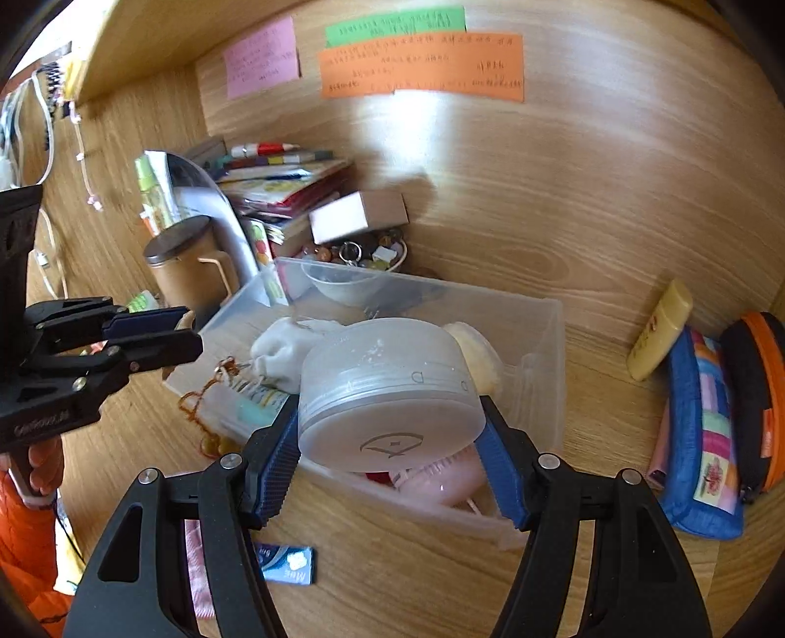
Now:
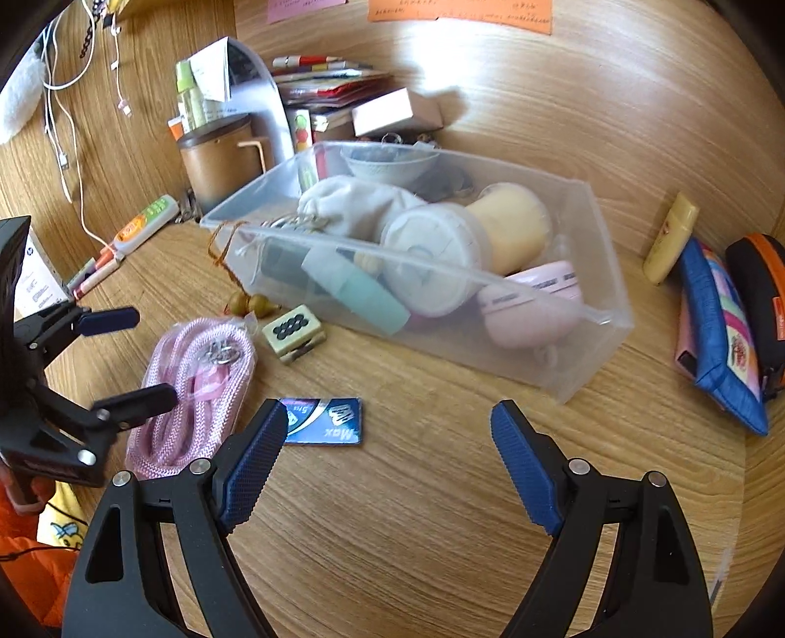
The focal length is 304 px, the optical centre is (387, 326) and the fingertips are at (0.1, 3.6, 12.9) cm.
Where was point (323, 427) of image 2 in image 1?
[283, 569]
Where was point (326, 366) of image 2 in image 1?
[288, 513]
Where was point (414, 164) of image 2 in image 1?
[371, 282]
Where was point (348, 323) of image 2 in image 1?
[306, 475]
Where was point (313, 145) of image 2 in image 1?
[272, 258]
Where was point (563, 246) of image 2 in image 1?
[530, 370]
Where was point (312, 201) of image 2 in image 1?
[260, 360]
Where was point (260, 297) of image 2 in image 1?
[228, 441]
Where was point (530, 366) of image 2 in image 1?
[470, 520]
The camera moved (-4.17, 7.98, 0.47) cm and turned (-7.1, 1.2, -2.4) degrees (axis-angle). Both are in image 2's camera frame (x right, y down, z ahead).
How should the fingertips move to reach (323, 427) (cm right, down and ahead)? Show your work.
Match in image 1: (283, 569)
Lens distortion: too large to triangulate
Depth ≈ 15.1 cm
Right of the camera ≈ -3.4 cm
Down from the camera ≈ 5.3 cm
Offset = (right, down, depth) - fingertips = (-3.4, 5.3, 15.1) - (0.1, 3.6, 12.9) = (-3.5, 1.7, 2.2) cm
Between the fingers? no
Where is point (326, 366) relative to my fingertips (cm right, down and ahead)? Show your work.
Match in image 1: (288, 513)
Lens distortion: too large to triangulate
Depth ≈ 18.4 cm
Right of the camera = (x - centre x) * depth / focal length = (326 - 387) * 18.4 / 304 = -3.7 cm
Down from the camera = (y - centre y) * depth / focal length = (366 - 326) * 18.4 / 304 = 2.4 cm
Offset = (right, down, depth) - fingertips = (-3.7, 2.4, 18.4) - (0.1, 3.6, 12.9) = (-3.8, -1.2, 5.5) cm
Between the fingers? no
